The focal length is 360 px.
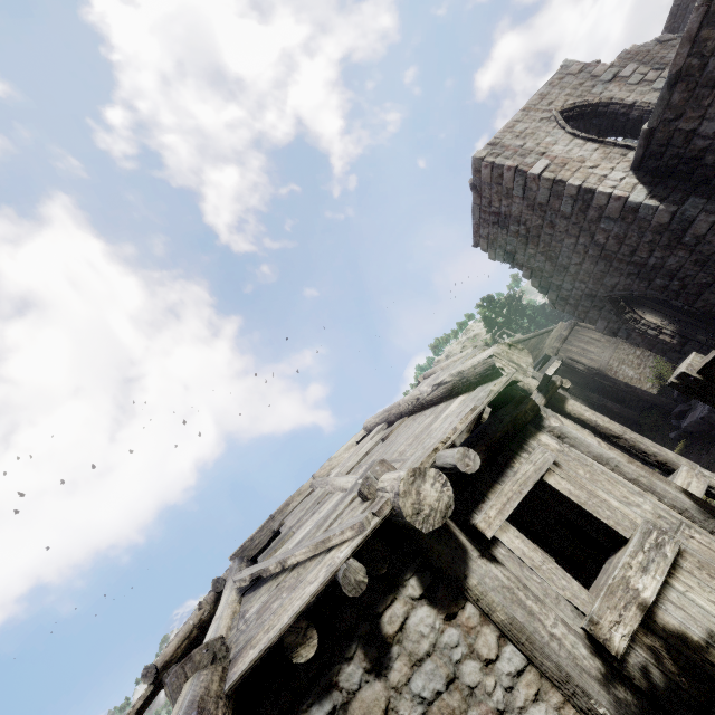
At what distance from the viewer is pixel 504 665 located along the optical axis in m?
3.13

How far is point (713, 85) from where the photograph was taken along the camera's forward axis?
8.00 meters

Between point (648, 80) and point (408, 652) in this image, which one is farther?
point (648, 80)

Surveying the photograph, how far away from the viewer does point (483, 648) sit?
10.6ft

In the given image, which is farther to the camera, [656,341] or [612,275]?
[656,341]

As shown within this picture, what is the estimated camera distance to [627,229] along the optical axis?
10617 mm

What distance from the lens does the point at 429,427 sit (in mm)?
5258

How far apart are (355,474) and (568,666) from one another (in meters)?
3.93

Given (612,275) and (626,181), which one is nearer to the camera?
(626,181)

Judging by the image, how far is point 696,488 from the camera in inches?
244

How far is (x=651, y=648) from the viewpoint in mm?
3178

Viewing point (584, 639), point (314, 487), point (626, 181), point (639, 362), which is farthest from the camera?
point (639, 362)

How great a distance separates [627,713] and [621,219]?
11775mm

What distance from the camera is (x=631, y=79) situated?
12.1m

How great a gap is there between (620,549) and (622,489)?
2.08ft

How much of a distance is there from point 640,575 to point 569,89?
617 inches

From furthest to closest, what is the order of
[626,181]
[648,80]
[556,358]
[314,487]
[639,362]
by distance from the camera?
[639,362] → [556,358] → [648,80] → [626,181] → [314,487]

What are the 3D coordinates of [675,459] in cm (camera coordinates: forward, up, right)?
(660, -189, 587)

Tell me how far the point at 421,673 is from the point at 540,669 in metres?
1.01

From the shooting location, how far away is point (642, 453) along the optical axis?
270 inches

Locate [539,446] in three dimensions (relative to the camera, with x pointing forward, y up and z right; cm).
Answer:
(446, -111, 227)

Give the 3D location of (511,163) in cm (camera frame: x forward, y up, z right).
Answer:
(1170, 634, 503)

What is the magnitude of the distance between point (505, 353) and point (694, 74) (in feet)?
30.2
